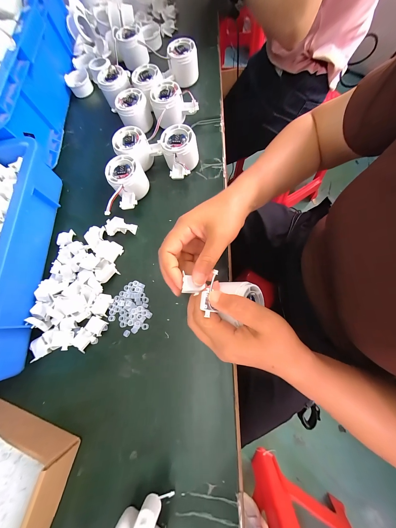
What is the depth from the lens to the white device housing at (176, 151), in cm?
31.7
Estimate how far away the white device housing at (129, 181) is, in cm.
32.2
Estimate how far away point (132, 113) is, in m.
0.337
